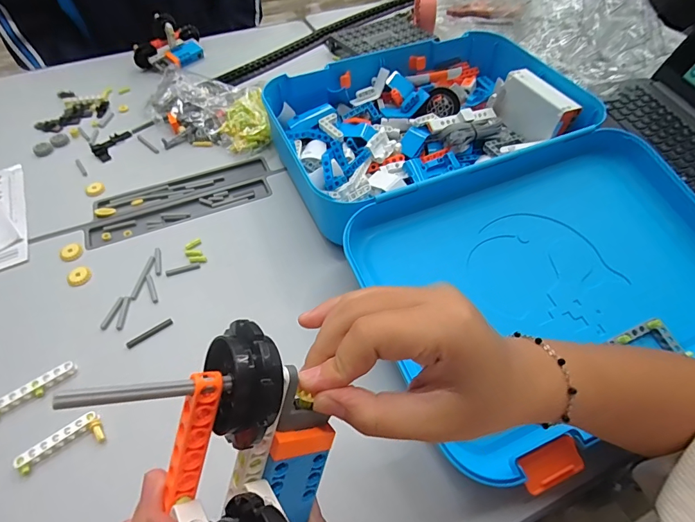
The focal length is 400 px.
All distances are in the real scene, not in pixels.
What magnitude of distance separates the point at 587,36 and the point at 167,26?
2.464 feet

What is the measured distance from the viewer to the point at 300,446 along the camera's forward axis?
181mm

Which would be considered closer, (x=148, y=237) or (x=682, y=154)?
(x=148, y=237)

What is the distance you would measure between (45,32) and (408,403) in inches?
42.61

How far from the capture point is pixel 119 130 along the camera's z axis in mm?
638

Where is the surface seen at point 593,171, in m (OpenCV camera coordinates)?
(0.304, -0.111, 0.493)

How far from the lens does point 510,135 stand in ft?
1.877

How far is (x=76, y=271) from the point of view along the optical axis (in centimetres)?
46.8

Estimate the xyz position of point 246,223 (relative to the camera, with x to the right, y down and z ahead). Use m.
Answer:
(-0.132, -0.049, 0.523)

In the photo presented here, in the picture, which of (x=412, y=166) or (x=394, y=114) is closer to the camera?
(x=412, y=166)

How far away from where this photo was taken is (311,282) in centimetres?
47.1

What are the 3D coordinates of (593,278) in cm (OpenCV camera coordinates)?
(27.4, 2.0, 44.4)

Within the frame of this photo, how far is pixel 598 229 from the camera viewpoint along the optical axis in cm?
46.9

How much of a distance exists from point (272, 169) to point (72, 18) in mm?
645

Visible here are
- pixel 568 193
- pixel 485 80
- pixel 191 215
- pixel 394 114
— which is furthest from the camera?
pixel 485 80

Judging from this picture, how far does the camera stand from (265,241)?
0.508m

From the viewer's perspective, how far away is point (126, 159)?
0.600 metres

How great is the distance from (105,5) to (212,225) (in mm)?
644

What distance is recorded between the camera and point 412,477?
34.9 cm

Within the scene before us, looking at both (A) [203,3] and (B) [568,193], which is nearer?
(B) [568,193]

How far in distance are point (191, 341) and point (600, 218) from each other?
48.9 centimetres

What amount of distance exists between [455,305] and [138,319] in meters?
0.383

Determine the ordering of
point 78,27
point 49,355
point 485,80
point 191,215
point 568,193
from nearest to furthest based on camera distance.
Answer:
point 49,355 < point 568,193 < point 191,215 < point 485,80 < point 78,27
